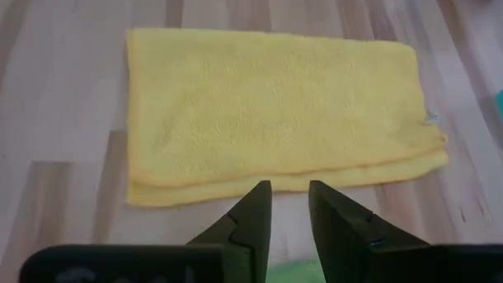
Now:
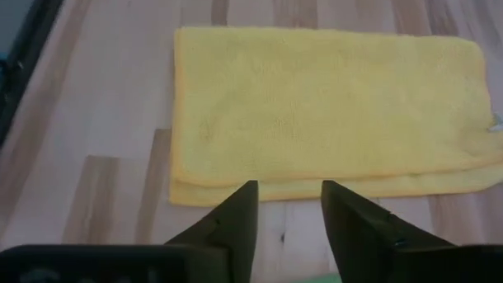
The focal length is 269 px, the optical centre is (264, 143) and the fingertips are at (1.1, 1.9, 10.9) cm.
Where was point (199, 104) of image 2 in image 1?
[155, 106]
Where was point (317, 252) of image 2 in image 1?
[278, 243]
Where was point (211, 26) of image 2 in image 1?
[165, 29]
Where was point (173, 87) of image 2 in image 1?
[127, 90]
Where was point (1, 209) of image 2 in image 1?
out of view
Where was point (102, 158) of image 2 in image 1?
[50, 164]
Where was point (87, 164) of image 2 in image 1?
[34, 170]
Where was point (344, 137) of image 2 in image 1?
[298, 134]
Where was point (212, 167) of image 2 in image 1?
[171, 168]
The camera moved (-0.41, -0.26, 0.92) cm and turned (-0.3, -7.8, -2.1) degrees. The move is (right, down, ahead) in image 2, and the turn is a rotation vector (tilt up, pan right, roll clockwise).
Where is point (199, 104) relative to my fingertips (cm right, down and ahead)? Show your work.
In image 1: (155, 106)
Lens distortion: small
Without the rotation = (155, 106) rotated by (0.3, 7.8, 2.1) degrees = (197, 103)
Disparity in x = 197 - 199 = -2 px, too small to triangulate
Depth by eye ≈ 22.0 cm
Right of the camera = (x - centre x) × depth / focal length = (199 - 264) × 22.0 / 269 = -5.3 cm
Down from the camera = (y - centre y) × depth / focal length = (104 - 143) × 22.0 / 269 = -3.2 cm
From the fingertips = (right, down, depth) - fingertips = (-5.3, -3.2, 22.0) - (1.1, 1.9, 10.9) = (-6.4, -5.1, 11.1) cm
Between the fingers? no
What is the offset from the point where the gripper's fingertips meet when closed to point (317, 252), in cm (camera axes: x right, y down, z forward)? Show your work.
In image 1: (278, 243)
Lens distortion: small
Without the rotation = (278, 243) rotated by (0.3, 7.8, 2.1) degrees = (311, 244)
Disparity in y = 244 - 252 = -8 px, too small to triangulate
Depth by eye ≈ 19.3 cm
Right of the camera = (x - centre x) × depth / focal length = (317 - 264) × 19.3 / 269 = 3.8 cm
Down from the camera = (y - centre y) × depth / focal length = (252 - 143) × 19.3 / 269 = 7.8 cm
From the fingertips = (right, down, depth) - fingertips = (3.8, 7.8, 19.3) - (1.1, 1.9, 10.9) = (2.7, 5.9, 8.4) cm
Between the fingers? no
